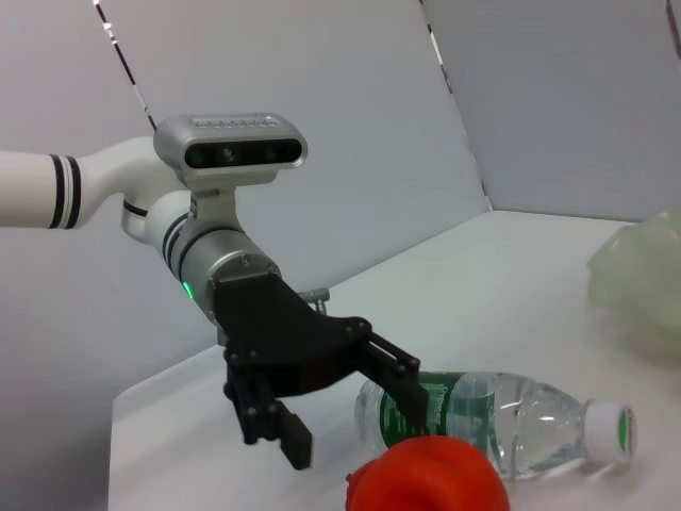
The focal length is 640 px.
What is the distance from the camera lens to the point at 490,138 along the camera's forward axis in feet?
2.961

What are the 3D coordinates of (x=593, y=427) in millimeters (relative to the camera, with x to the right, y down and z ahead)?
(131, 91, 347)

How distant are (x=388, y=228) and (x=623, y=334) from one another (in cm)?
47.5

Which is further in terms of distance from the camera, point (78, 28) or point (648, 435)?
point (78, 28)

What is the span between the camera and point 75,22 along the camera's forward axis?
76.9 cm

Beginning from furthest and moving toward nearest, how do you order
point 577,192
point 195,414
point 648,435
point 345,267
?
point 345,267
point 577,192
point 195,414
point 648,435

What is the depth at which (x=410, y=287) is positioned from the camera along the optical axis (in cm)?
79.3

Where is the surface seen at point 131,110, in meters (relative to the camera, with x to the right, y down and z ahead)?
(-0.268, -0.182, 0.805)

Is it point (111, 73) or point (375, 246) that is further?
point (375, 246)

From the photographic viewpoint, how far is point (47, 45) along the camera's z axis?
76.3 cm

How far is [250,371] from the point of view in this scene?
0.336 metres

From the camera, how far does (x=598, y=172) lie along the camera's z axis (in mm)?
730

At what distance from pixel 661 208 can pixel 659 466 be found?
1.254 feet

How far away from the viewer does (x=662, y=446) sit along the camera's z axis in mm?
371

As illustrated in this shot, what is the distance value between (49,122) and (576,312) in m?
0.630

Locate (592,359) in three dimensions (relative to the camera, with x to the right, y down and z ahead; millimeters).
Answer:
(183, 77, 487)

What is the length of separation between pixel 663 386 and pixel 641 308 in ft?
0.211

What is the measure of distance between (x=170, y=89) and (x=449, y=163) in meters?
0.404

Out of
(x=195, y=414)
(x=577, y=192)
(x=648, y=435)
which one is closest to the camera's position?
(x=648, y=435)

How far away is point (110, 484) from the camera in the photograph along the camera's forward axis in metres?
0.598

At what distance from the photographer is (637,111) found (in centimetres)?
63.7

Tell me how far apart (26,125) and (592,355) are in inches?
26.41
